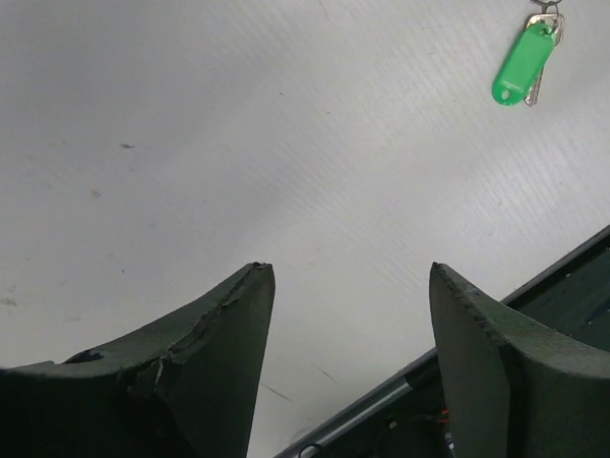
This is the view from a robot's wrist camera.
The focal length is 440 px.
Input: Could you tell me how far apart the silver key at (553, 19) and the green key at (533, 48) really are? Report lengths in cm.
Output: 2.1 cm or so.
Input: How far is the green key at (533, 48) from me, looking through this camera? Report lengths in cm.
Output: Close to 24.8 cm.
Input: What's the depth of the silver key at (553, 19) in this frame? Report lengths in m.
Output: Its depth is about 0.249 m.
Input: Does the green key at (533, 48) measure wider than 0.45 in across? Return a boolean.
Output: true
